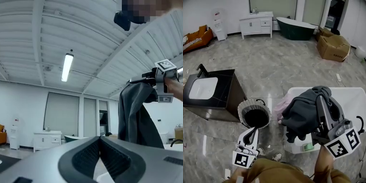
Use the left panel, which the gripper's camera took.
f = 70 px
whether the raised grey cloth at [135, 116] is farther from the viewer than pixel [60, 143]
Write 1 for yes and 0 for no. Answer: 0
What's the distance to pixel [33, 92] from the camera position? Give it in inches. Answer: Looks like 114.3 in.
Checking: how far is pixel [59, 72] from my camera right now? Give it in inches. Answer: Close to 102.1 in.
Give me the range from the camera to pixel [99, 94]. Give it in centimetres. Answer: 418.2 cm or so.
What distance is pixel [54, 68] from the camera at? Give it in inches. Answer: Somewhere near 78.6 in.
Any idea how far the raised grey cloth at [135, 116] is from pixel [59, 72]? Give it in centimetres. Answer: roughly 287.6 cm
